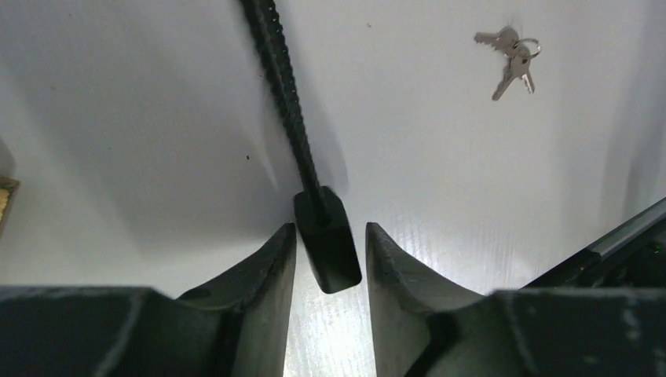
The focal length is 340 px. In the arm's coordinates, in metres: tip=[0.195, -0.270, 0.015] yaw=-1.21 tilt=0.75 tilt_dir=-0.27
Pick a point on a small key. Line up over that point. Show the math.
Small key: at (517, 70)
Going straight down, the gripper lands at: (329, 229)
Error right in the picture ~ 0.125 m
Error up in the picture ~ 0.069 m
Picture right, in the arm's axes = (cos(yaw), sin(yaw)) = (cos(-1.21), sin(-1.21)) = (0.353, -0.936)
Picture up, in the arm's axes = (-sin(yaw), cos(yaw)) = (0.936, 0.353)
Move = error right * picture right + error up * picture up = 0.125 * (0.353, -0.936) + 0.069 * (0.936, 0.353) = (0.109, -0.093) m
Goal = tip + move = (0.195, -0.270) + (0.109, -0.093) = (0.304, -0.363) m
Length of the move = sqrt(0.109**2 + (-0.093)**2) = 0.143 m
Lined up before moving (within 0.02 m)? 0.143 >= 0.02, so no
